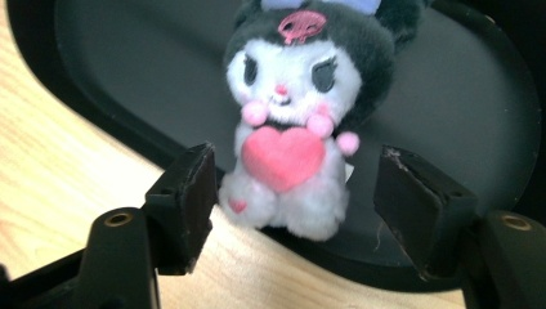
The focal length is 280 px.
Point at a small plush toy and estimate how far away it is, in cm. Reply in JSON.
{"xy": [309, 53], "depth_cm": 10.5}
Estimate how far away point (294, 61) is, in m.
0.107
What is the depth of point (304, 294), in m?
0.152
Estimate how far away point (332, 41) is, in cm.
10.4
